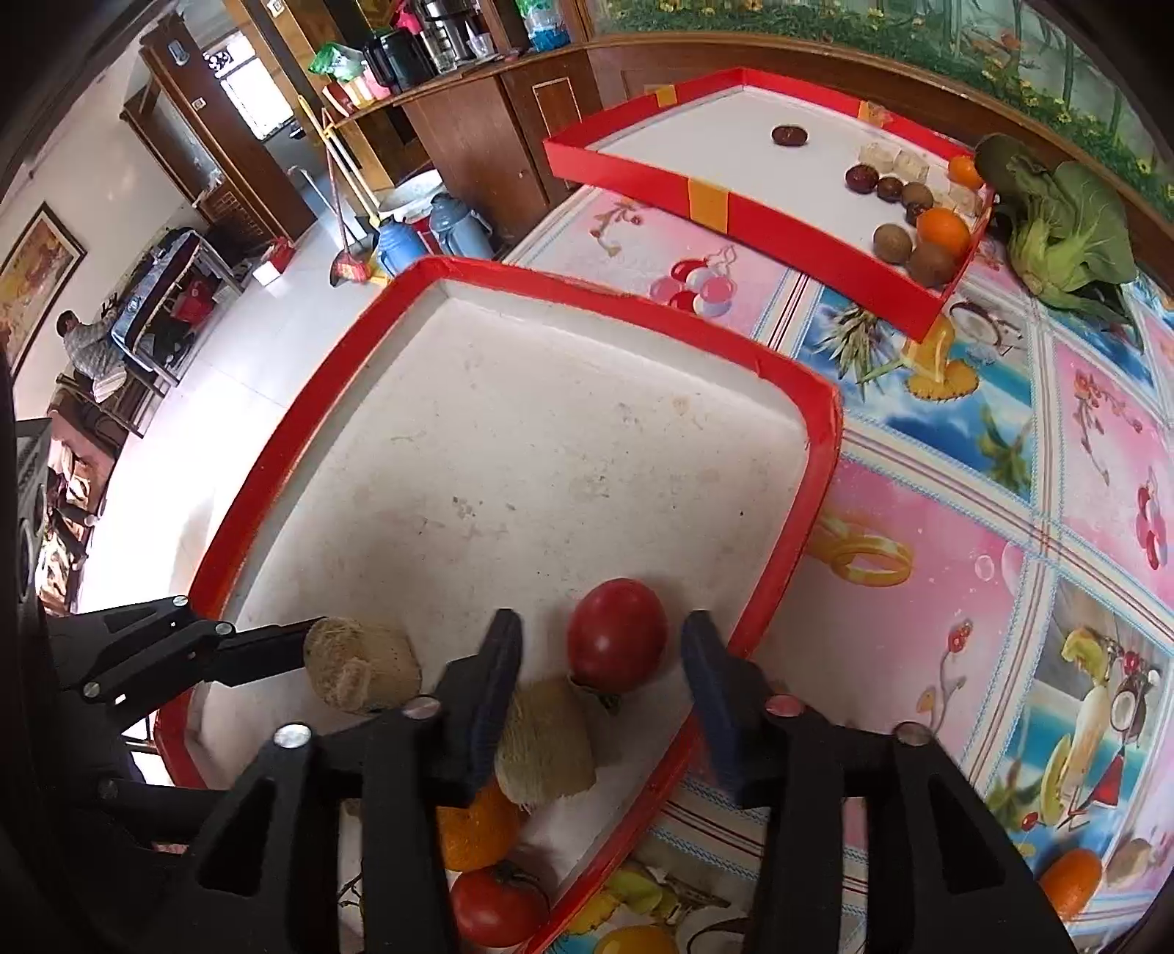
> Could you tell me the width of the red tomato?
about 0.031 meters
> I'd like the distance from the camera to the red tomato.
about 0.118 meters
